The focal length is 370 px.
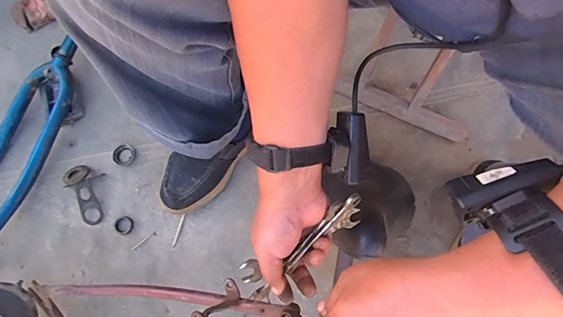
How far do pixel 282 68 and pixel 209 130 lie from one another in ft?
0.810

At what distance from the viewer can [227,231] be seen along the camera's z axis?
655 millimetres

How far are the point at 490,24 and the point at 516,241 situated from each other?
150 millimetres

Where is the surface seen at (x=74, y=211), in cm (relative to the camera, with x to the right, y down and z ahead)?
(-36.9, 9.4, 65.8)

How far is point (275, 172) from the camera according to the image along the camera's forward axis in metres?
0.348

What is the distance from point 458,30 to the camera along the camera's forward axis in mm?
289

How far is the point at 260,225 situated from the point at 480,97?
1.884 ft

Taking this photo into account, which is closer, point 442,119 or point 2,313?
point 2,313

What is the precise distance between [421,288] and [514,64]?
24.9cm

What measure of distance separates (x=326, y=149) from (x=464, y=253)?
0.513ft

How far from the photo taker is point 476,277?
0.718 ft

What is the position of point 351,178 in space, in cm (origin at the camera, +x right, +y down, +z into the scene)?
(6.8, 1.9, 35.9)

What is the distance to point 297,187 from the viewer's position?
36.1 cm

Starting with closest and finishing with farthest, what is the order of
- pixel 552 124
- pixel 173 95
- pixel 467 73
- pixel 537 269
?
1. pixel 537 269
2. pixel 552 124
3. pixel 173 95
4. pixel 467 73

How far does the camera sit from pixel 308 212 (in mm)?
378

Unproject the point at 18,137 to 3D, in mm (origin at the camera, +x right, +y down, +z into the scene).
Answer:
(-489, -38, 688)

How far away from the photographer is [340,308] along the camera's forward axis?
262 mm

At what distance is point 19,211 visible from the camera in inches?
25.57

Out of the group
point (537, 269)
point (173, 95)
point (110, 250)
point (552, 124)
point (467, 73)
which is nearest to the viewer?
point (537, 269)

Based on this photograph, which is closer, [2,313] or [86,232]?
[2,313]

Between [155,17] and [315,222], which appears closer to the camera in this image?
[155,17]

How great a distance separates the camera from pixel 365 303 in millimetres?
252

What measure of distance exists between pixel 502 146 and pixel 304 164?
533mm
